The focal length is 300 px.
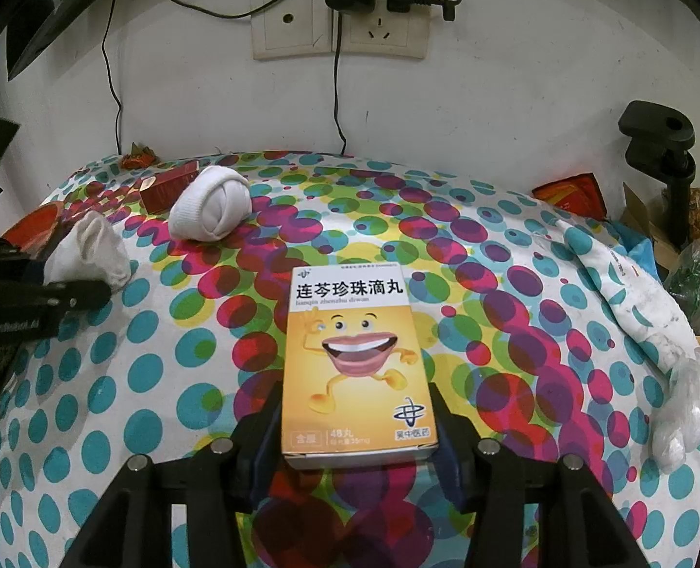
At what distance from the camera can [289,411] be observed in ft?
0.303

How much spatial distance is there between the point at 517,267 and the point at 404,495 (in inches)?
6.52

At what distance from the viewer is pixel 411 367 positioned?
4.09 inches

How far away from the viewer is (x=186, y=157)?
0.350 metres

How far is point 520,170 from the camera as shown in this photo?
25.8 centimetres

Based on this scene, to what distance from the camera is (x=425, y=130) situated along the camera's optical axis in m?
0.263

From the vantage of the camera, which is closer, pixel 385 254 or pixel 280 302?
pixel 280 302

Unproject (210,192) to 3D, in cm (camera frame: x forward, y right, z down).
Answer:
(17.5, -9.1, -6.2)

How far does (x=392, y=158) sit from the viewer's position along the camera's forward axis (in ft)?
0.967

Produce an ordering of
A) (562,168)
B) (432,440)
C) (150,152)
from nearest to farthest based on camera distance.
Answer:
(432,440) → (562,168) → (150,152)

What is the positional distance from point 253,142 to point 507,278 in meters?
0.310

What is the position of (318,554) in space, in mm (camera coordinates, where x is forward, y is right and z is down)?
(77, -13, 101)

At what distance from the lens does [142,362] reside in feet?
0.441

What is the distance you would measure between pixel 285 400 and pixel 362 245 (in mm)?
127

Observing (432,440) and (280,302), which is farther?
(280,302)

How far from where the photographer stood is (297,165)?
11.42 inches

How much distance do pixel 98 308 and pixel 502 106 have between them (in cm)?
37.5

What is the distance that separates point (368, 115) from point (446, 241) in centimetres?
16.2

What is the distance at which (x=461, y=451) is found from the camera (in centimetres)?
7.2

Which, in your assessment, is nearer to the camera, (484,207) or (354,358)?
(354,358)

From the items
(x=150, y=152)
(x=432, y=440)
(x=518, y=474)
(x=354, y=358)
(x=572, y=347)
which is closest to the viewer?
(x=518, y=474)

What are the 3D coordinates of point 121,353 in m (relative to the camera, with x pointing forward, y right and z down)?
(0.137, -0.138, 0.038)

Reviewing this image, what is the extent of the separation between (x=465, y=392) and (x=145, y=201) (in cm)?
30.2
